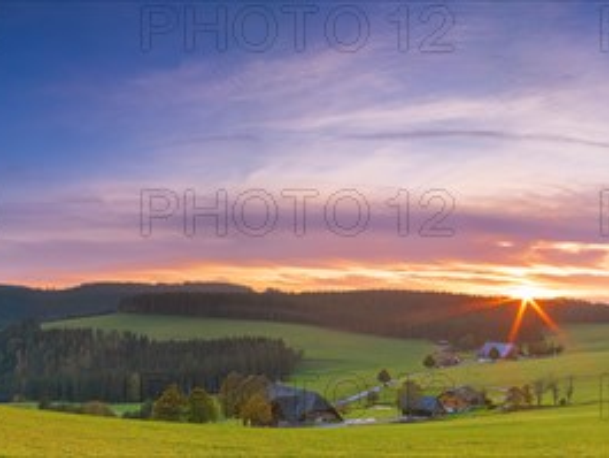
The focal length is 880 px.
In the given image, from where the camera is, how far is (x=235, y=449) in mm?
36246

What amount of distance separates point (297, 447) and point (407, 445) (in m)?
6.09

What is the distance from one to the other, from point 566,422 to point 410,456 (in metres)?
24.1

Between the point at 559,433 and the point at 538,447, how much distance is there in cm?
728

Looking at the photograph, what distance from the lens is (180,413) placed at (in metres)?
70.5

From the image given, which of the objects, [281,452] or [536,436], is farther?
[536,436]

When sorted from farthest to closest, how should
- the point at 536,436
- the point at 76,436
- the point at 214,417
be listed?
the point at 214,417, the point at 536,436, the point at 76,436

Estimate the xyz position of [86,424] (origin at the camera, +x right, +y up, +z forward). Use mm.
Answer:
(-9859, -8885, 40970)

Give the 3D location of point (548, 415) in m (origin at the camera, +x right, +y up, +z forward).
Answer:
(18.67, -14.27, 66.61)

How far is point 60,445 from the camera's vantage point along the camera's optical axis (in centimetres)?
3317

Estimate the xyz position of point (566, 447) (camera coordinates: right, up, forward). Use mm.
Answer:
(12611, -10516, 41784)

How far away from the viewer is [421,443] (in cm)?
4258

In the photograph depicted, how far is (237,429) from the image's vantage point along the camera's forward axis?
146 ft

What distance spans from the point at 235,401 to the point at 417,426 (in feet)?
81.5

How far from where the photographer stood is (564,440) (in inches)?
1764

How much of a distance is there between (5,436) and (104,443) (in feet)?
13.2

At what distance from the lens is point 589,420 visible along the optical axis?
58.6 metres

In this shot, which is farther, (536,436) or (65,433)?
(536,436)

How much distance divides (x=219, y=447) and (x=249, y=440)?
273cm

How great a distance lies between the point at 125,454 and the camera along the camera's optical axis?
33.0 metres

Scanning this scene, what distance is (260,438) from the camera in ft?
132

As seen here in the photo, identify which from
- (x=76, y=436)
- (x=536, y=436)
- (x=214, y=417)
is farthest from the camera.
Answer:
(x=214, y=417)
